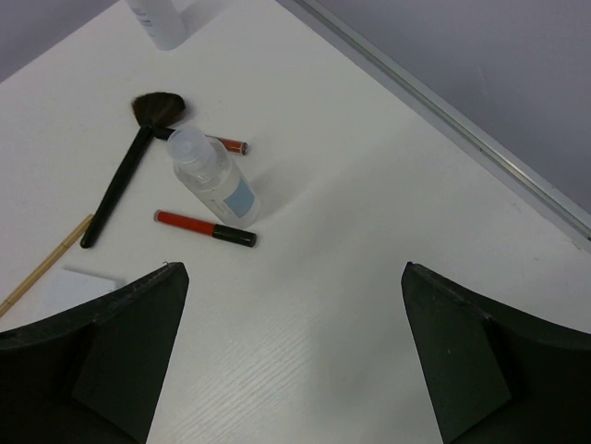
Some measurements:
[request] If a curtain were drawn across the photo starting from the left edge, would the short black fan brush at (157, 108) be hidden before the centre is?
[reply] yes
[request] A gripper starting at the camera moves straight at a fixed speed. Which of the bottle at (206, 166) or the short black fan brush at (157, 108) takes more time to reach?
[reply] the short black fan brush
